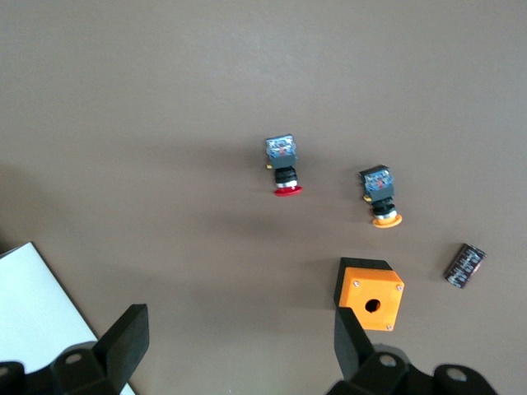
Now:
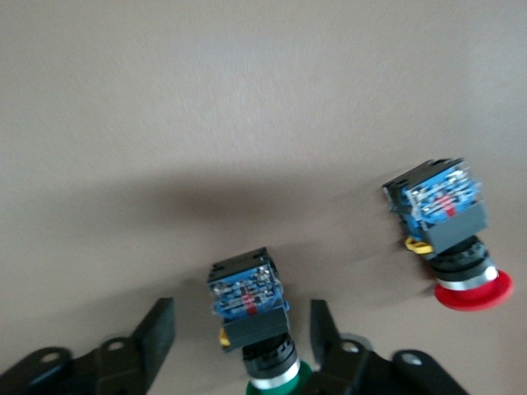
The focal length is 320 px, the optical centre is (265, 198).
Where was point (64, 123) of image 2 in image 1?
[141, 73]
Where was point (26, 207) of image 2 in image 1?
[117, 103]
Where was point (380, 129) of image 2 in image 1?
[271, 113]
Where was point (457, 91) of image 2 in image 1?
[308, 106]
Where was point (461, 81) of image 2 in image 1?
[311, 102]
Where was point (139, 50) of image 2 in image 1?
[178, 51]
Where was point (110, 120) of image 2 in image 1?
[160, 77]
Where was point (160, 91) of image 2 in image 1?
[182, 71]
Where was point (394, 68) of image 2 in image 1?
[283, 88]
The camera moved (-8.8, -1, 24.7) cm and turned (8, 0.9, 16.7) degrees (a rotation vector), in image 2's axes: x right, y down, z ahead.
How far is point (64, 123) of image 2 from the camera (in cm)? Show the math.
In image 1: (141, 73)
Lens distortion: small
Without the rotation = (141, 73) rotated by (-8, -0.9, -16.7) degrees = (116, 161)
Parallax in x = 116 - 64 = 52 px
Pixels from centre = 116 - 265 = -149 px
Depth = (focal length × move right - pixels from centre × move ahead) / parallax = (320 × (-8.8) - (-149) × 24.7) / 52 = (-2816 - (-3680.3)) / 52 = 864.3 / 52 = 16.6 cm
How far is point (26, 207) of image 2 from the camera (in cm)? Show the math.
In image 1: (117, 103)
Lens distortion: small
Without the rotation = (117, 103) rotated by (-8, -0.9, -16.7) degrees = (100, 195)
Parallax in x = 100 - 26 = 74 px
Pixels from centre = 100 - 265 = -165 px
Depth = (focal length × move right - pixels from centre × move ahead) / parallax = (320 × (-8.8) - (-165) × 24.7) / 74 = (-2816 - (-4075.5)) / 74 = 1259.5 / 74 = 17.0 cm
